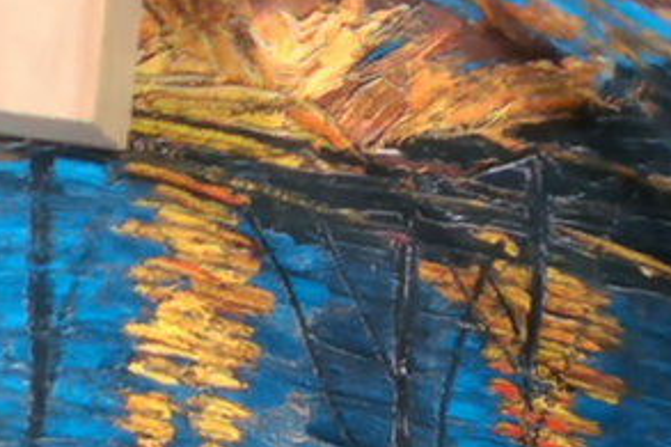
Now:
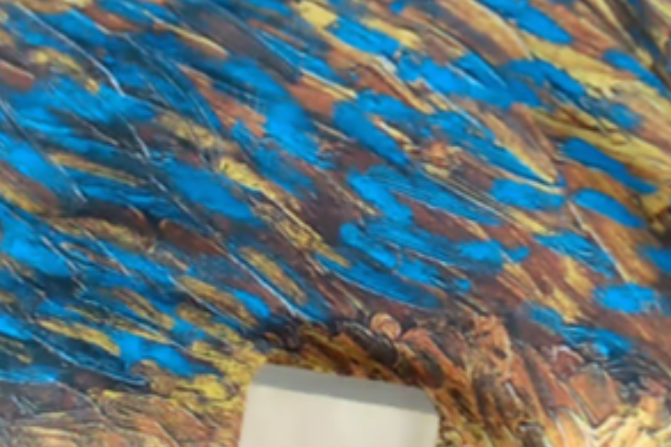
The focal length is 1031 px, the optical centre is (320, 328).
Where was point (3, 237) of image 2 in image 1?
out of view
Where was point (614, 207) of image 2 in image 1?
out of view
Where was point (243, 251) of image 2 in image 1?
out of view
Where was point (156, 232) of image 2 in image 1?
out of view
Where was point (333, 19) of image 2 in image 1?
out of view
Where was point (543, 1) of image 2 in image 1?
out of view
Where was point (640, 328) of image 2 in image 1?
out of view
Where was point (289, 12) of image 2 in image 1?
out of view
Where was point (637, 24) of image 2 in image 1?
out of view
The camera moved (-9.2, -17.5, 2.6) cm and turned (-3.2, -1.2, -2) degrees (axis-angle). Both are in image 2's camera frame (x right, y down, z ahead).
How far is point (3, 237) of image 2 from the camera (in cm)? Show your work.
Same point in image 1: out of view, so can't triangulate
Depth by eye ≈ 36.3 cm
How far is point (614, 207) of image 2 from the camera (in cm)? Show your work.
Same point in image 1: out of view, so can't triangulate
Depth by eye ≈ 35.8 cm
